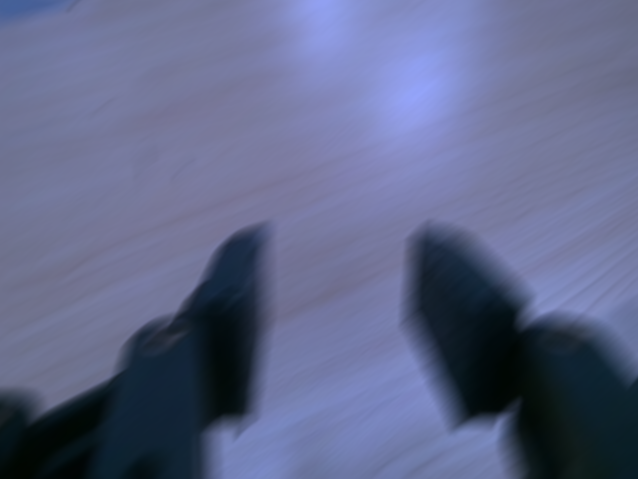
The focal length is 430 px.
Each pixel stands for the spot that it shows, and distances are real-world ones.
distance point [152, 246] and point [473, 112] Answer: 197 mm.
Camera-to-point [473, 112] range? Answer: 260 mm.
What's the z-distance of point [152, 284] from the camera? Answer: 196 mm.
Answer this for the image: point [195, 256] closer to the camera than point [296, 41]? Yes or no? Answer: Yes.
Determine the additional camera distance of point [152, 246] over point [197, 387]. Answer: 153 mm.
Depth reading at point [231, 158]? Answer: 249 mm.
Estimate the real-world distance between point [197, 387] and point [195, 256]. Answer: 154 mm.
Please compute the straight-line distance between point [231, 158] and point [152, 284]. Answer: 89 mm.
